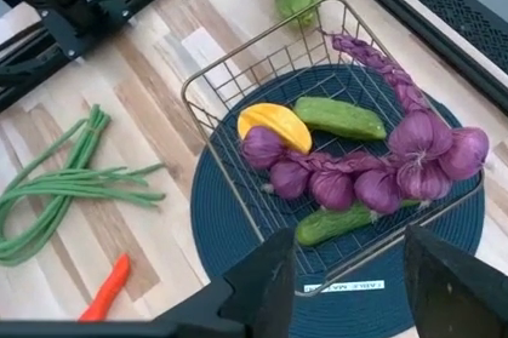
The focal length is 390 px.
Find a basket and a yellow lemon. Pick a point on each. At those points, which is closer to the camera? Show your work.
Basket: at (287, 66), depth ≈ 58.7 cm
Yellow lemon: at (272, 115), depth ≈ 50.2 cm
Depths: 50.2 < 58.7
Closer: yellow lemon
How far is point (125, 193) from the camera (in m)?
0.552
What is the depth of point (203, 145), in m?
0.568
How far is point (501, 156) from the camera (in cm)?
50.1
